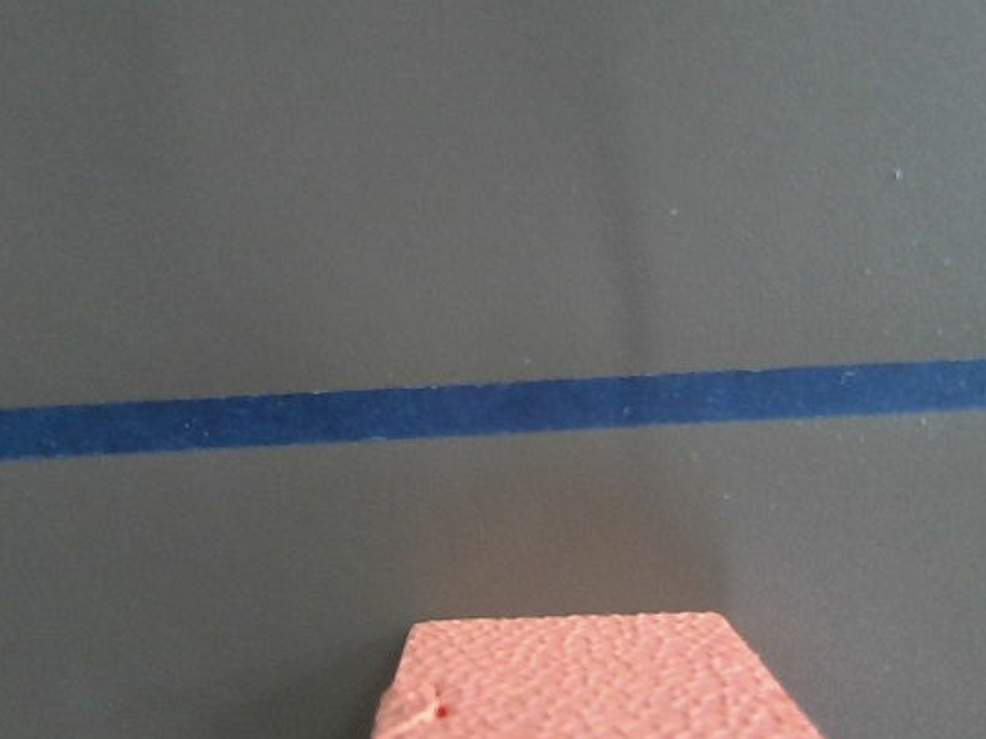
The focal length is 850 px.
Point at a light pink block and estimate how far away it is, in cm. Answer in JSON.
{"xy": [569, 714], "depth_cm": 12.0}
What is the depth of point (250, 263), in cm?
16.2
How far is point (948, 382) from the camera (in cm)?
16.6
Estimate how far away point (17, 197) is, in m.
0.16
